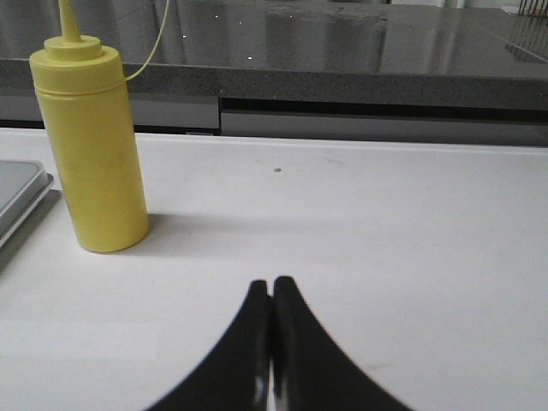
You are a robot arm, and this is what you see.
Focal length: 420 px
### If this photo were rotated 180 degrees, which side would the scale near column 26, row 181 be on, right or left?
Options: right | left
right

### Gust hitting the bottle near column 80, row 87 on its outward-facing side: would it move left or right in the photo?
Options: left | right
right

